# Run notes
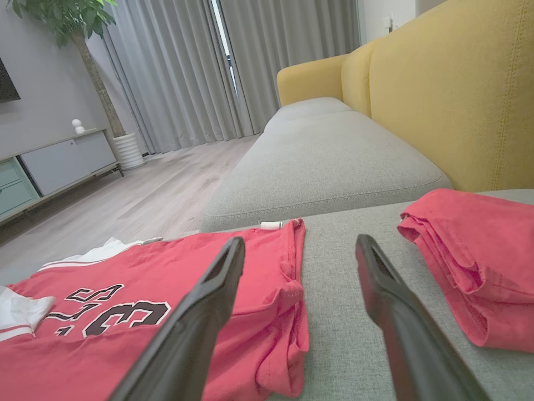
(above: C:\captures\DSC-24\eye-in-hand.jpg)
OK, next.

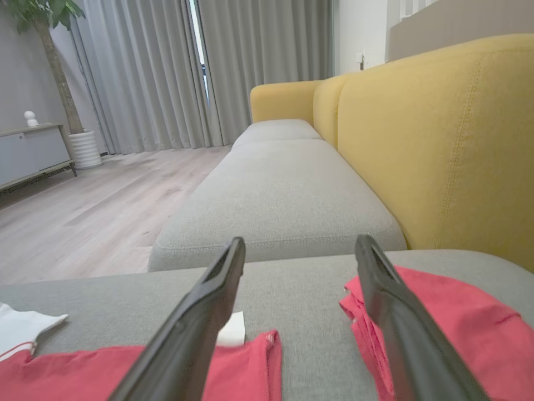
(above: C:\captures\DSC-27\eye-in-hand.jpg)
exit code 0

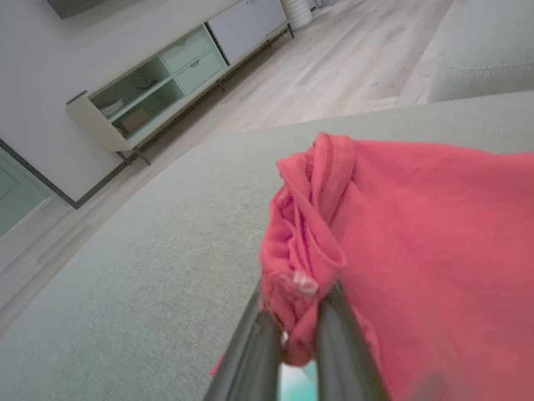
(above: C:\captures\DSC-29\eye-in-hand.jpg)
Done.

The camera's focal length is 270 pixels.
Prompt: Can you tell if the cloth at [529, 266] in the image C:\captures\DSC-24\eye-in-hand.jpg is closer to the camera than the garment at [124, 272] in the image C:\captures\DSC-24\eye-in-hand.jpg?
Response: Yes

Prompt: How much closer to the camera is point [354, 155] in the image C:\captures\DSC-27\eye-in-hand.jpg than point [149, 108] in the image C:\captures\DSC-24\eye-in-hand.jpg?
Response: 107.2 inches

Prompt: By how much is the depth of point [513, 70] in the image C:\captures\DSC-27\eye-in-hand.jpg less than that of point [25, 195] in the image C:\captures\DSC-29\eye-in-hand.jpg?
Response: 86.4 inches

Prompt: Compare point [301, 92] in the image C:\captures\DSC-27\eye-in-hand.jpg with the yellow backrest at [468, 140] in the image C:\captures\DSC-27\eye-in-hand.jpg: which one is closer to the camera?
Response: The yellow backrest at [468, 140] in the image C:\captures\DSC-27\eye-in-hand.jpg

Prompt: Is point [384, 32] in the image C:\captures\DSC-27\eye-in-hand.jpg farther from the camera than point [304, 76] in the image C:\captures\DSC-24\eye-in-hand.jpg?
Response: No

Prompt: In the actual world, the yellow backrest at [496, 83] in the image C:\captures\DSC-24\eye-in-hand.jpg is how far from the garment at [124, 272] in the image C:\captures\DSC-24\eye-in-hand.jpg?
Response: About 24.4 inches

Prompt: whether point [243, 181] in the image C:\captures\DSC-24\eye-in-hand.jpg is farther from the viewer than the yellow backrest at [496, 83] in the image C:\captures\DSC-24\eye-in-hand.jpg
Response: Yes

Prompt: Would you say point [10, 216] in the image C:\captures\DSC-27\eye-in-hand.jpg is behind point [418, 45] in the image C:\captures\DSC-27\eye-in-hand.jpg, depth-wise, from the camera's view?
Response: Yes

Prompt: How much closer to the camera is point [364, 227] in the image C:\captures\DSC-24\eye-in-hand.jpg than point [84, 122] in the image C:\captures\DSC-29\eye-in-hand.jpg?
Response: 61.8 inches

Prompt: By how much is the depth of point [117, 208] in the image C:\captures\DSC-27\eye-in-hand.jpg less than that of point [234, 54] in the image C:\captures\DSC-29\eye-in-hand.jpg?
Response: 16.4 inches

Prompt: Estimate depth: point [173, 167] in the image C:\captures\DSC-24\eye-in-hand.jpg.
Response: About 111.8 inches

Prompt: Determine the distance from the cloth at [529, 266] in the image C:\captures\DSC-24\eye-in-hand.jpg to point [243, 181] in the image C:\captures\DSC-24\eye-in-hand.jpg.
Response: About 22.8 inches

